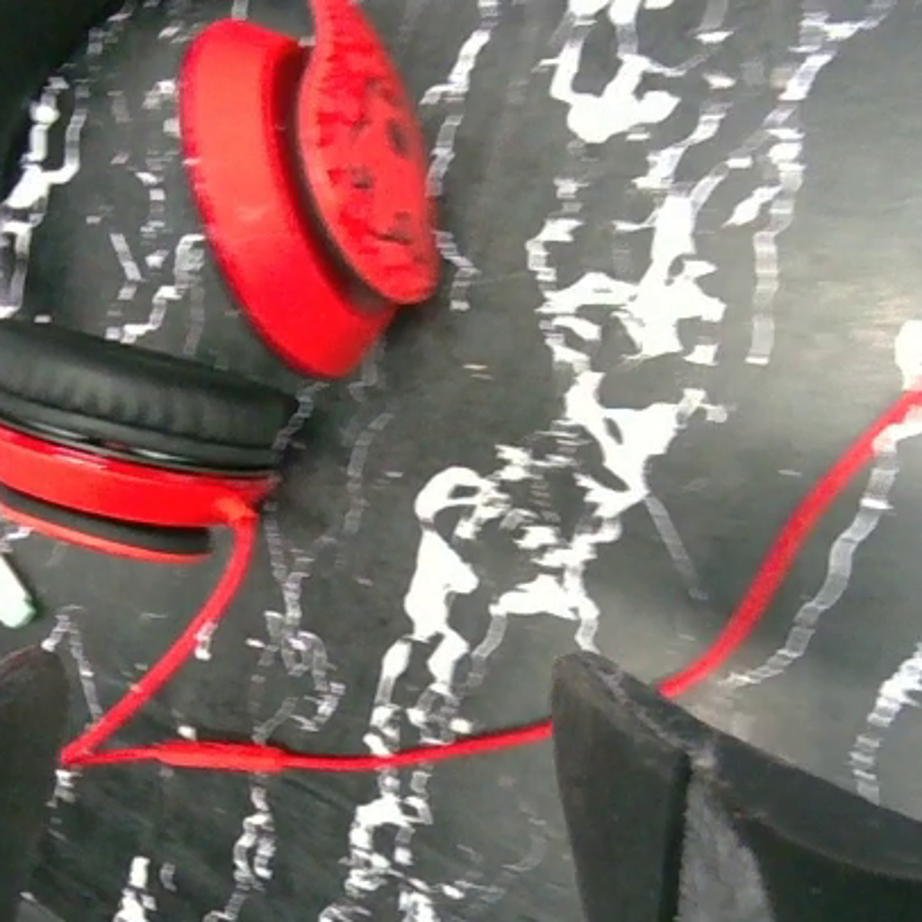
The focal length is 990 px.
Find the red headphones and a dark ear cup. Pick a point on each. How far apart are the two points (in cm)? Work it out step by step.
Red headphones: at (114, 441), depth: about 23.9 cm
Dark ear cup: at (53, 380), depth: about 23.5 cm
Difference across the image: about 2.0 cm
Depth difference = 23.9 - 23.5 = 0.4 cm
Total distance = sqrt(difference across the image^2 + depth difference^2) = sqrt(2.0^2 + 0.4^2) = 2.0 cm
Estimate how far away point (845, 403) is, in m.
0.236
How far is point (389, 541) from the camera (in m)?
0.293
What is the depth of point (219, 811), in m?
0.331
